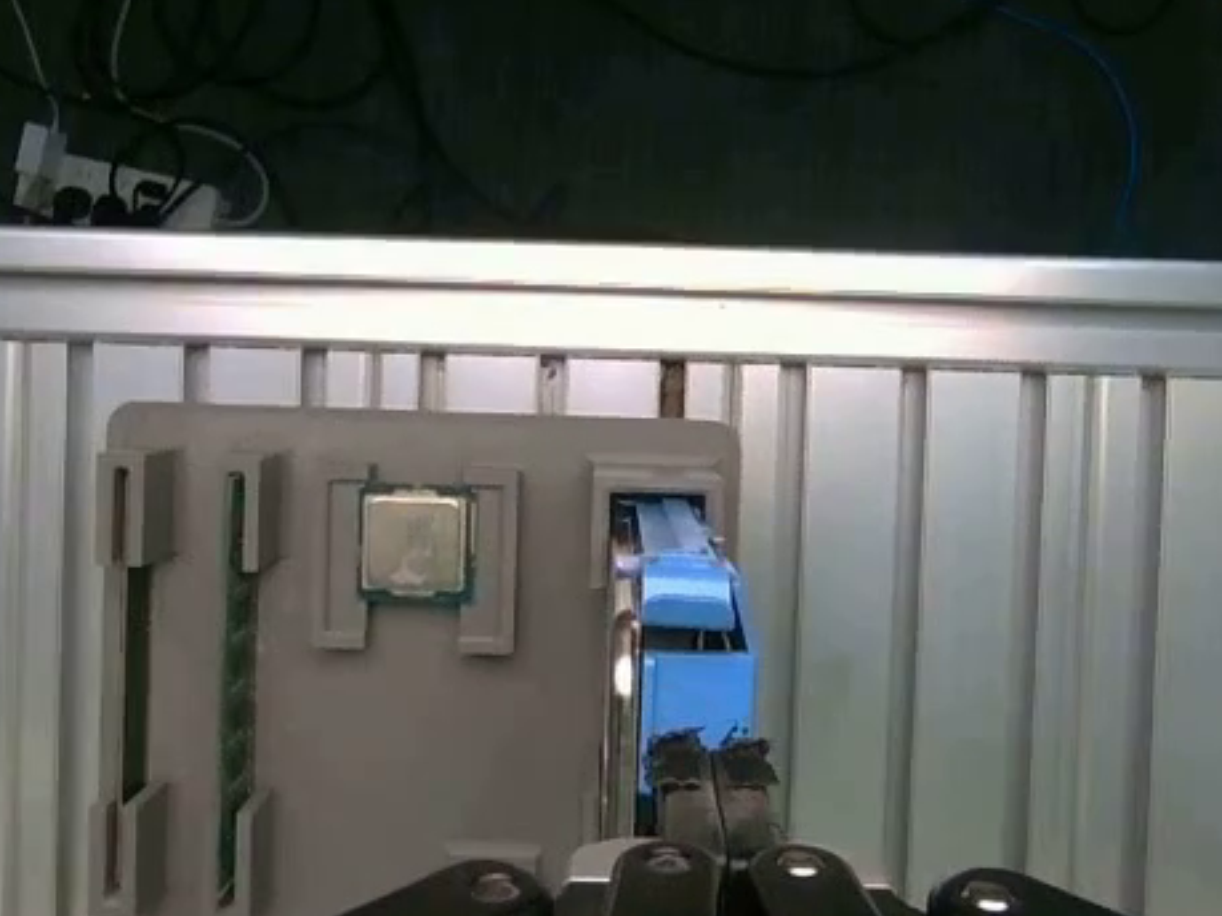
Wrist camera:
**Question:** I'm about to grab the processor chip at (413, 525). How wide is it?
a: 2.2 cm b: 3.3 cm
**Answer:** b

